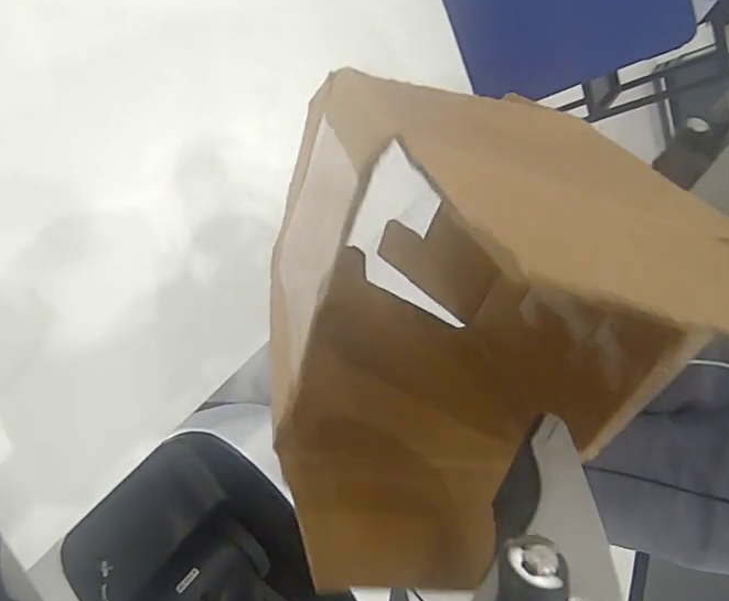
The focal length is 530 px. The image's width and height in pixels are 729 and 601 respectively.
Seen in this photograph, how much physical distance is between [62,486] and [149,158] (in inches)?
7.41

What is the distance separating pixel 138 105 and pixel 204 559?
2.088ft

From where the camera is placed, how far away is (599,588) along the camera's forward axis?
8.9 cm

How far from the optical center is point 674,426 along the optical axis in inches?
29.36

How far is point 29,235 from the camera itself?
0.781 ft

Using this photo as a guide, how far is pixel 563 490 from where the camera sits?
0.105 m

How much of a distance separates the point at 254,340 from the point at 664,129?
4.746 meters

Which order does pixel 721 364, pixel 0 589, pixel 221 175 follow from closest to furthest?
pixel 0 589 → pixel 221 175 → pixel 721 364

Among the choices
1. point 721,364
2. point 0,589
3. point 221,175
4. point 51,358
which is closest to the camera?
point 0,589

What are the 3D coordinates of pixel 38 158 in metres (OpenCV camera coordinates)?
(-0.159, -0.073, 0.248)

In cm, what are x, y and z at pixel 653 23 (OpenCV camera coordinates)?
(30.4, -29.2, 66.0)

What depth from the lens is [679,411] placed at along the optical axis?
29.87 inches

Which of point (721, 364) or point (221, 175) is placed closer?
point (221, 175)

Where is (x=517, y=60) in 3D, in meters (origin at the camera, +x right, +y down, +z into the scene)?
(0.179, -0.284, 0.722)

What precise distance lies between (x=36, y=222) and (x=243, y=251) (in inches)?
5.19

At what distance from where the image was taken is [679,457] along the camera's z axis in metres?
0.719

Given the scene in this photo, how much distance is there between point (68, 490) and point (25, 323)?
85 mm

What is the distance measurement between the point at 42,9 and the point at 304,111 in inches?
7.52

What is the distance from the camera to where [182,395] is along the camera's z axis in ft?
0.953

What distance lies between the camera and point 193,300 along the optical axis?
30.9 cm

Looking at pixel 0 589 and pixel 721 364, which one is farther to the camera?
pixel 721 364

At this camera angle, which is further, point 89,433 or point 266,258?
point 266,258

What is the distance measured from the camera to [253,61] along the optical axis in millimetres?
380
